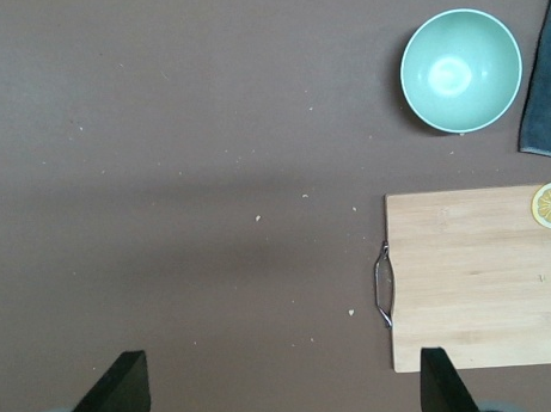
Should someone behind the camera, looking the same way, grab the round blue bowl at pixel [463, 63] with their left or right hand to avoid reaching across their body? -> right
To set a cup down as far from the cutting board at pixel [487, 281] as possible, which side of the image should it go on, left or right? -> left
